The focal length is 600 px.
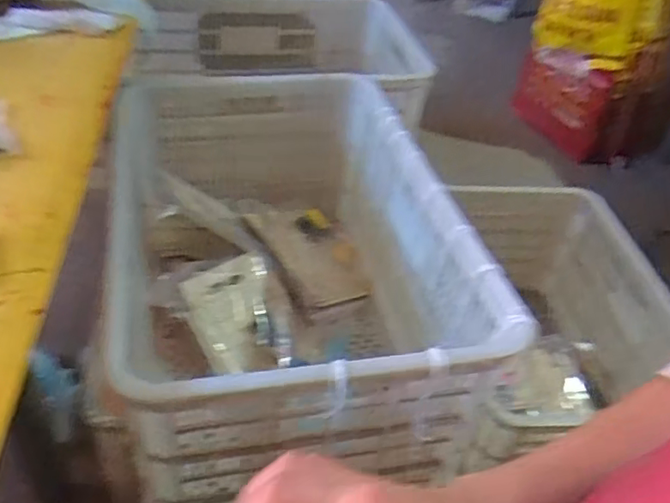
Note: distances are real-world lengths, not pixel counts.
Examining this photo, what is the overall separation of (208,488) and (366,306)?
17.14 inches

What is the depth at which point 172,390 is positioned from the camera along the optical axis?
0.514 metres

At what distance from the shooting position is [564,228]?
1443 millimetres

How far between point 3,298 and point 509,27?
8.771 feet

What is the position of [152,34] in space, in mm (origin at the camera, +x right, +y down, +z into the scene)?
(-403, -478, 1292)

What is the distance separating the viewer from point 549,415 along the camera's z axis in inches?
44.22

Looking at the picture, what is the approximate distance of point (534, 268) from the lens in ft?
4.972

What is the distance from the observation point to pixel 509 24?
2.688 metres

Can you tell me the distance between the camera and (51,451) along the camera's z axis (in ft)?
3.536

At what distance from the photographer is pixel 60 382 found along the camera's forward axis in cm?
121.3

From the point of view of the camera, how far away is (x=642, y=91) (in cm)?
188.9

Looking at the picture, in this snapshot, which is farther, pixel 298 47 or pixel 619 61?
pixel 619 61

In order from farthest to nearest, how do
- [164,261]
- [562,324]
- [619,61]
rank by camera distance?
1. [619,61]
2. [562,324]
3. [164,261]

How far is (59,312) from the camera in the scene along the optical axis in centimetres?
152.9

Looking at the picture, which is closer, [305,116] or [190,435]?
[190,435]

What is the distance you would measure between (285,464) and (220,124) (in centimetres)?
78.3

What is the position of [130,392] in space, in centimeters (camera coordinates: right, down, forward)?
(-17.6, 12.1, 50.9)

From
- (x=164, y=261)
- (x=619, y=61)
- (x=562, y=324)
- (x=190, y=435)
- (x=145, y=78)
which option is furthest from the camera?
(x=619, y=61)

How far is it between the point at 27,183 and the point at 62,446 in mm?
704

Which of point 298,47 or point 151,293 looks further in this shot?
point 298,47

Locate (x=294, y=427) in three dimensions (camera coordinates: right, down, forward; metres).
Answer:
(-0.041, 0.177, 0.608)

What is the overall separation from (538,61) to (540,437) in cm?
138.9

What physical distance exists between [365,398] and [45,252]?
1.088 feet
